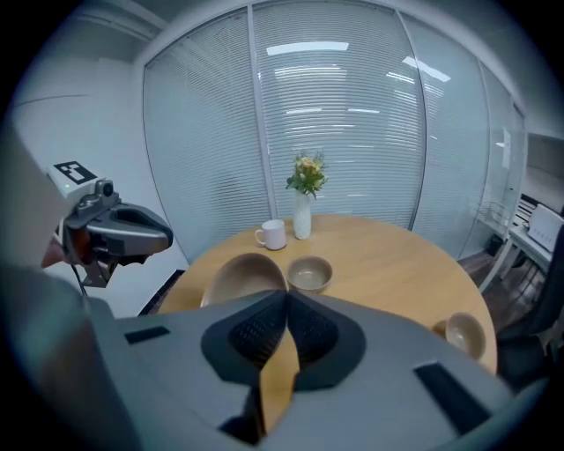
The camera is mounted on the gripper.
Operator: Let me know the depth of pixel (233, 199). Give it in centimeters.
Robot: 89.2
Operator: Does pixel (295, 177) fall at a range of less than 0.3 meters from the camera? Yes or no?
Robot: No.
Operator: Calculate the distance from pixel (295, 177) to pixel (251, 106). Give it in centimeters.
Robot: 61.9
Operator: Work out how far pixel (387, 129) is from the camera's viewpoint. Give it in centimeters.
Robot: 58.6
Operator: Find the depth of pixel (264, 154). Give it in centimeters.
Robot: 73.7
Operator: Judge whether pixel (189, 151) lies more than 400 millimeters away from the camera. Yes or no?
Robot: Yes.
